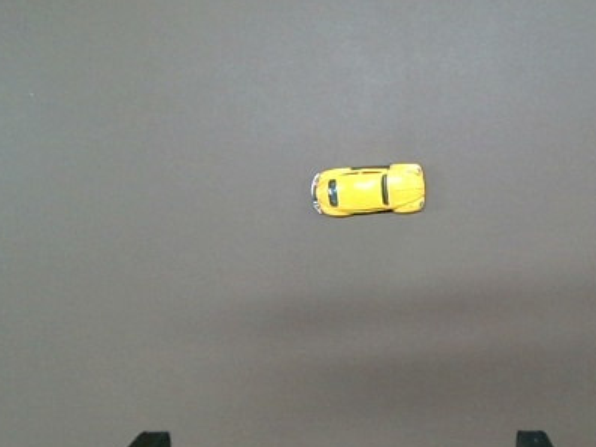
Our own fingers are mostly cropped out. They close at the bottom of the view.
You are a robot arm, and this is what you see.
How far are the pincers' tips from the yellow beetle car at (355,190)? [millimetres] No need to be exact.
Approx. 393 mm
